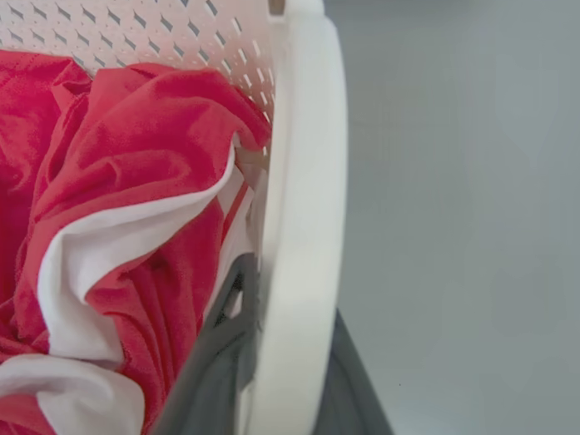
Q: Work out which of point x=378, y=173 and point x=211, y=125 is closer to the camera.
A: point x=211, y=125
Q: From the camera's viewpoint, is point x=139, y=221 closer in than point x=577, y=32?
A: yes
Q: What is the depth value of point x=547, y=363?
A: about 18.9 cm
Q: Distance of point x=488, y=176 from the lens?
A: about 21.2 cm
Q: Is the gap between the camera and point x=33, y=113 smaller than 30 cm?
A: yes
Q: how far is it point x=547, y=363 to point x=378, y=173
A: about 12.0 cm
